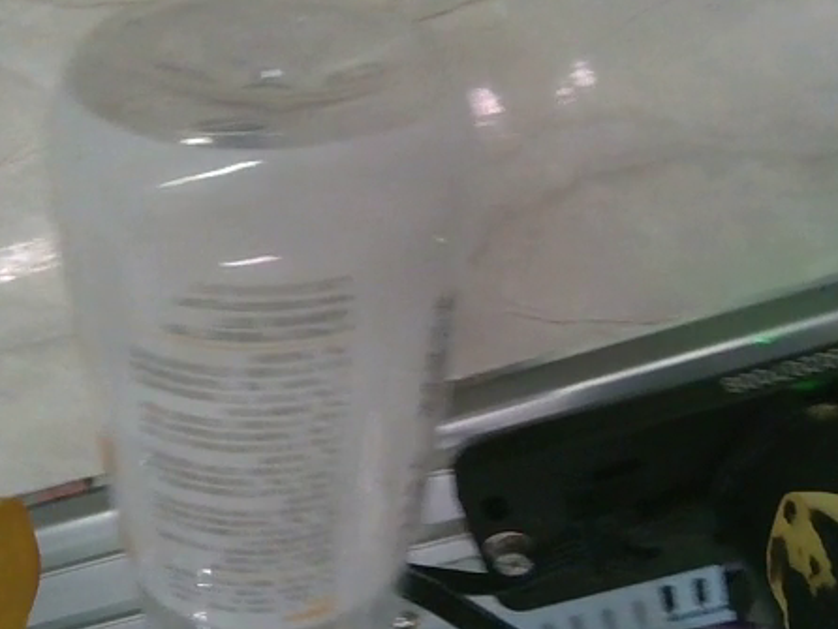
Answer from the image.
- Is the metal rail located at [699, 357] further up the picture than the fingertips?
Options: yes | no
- yes
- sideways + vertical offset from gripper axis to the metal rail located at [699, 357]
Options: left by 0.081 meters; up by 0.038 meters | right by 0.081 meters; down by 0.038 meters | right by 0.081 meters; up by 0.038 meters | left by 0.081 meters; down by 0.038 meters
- right by 0.081 meters; down by 0.038 meters
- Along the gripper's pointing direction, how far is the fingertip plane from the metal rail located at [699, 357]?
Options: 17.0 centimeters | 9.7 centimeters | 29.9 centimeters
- 9.7 centimeters
